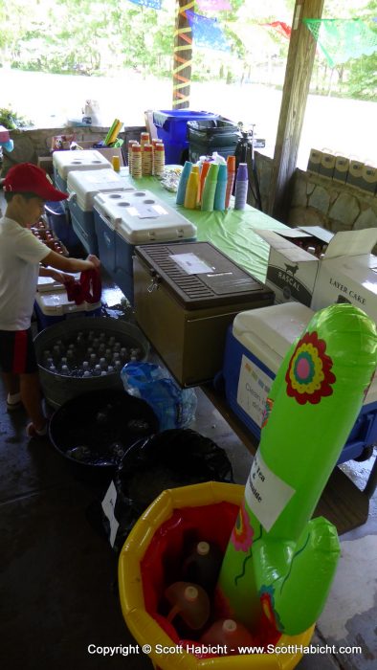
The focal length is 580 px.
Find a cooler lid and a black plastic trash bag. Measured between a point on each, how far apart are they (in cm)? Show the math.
Cooler lid: pixel (202, 275), depth ≈ 237.0 cm
Black plastic trash bag: pixel (157, 477), depth ≈ 243.4 cm
Gap in the image plane ≈ 86.4 cm
Depth gap = 243.4 - 237.0 = 6.4 cm
Straight-line distance = sqrt(gap in the image plane^2 + depth gap^2) = sqrt(86.4^2 + 6.4^2) = 86.6 cm
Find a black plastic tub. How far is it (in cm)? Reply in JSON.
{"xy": [99, 431], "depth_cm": 274.5}
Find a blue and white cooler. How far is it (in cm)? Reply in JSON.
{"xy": [134, 231], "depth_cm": 284.1}
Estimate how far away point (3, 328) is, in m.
2.738
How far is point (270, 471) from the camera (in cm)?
151.8
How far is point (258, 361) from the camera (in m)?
1.961
